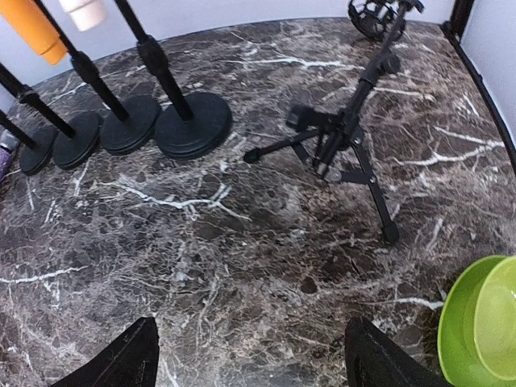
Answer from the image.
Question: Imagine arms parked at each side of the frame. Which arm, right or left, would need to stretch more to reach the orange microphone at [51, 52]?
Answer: Right.

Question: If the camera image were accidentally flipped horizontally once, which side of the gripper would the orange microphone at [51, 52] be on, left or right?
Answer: Right.

